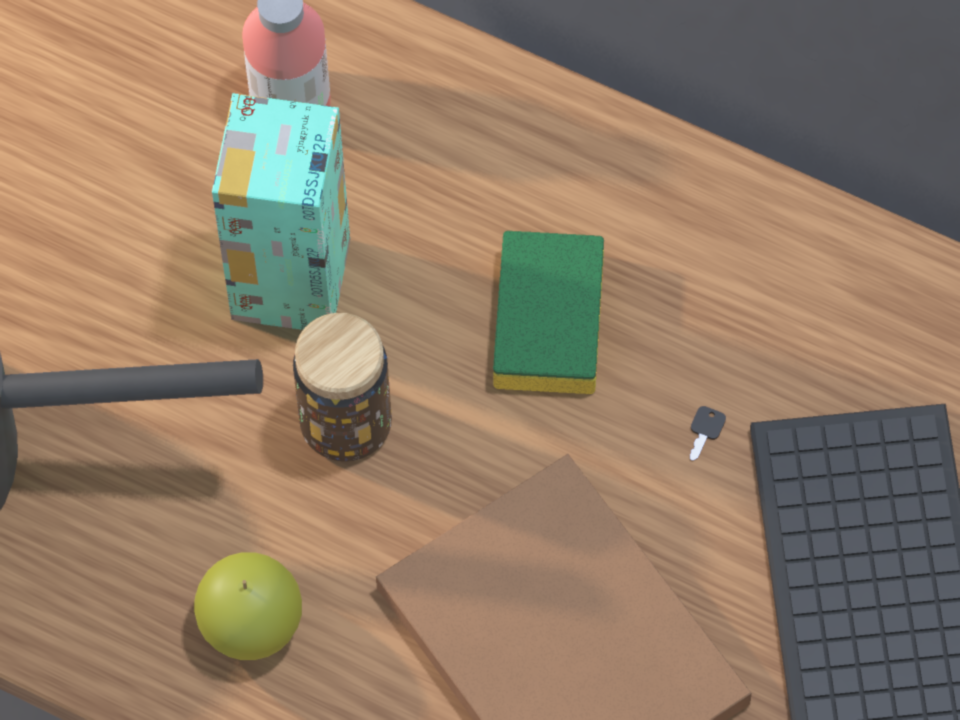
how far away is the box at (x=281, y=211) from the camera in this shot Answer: Depth: 2.66 m.
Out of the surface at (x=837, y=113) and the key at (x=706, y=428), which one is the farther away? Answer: The surface at (x=837, y=113), by depth.
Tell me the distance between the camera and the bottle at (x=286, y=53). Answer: 2.79 m.
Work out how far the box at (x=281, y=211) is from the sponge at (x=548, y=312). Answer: That's roughly 0.22 m.
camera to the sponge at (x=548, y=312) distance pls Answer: That's 2.79 m.
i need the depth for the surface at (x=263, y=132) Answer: Roughly 2.67 m.
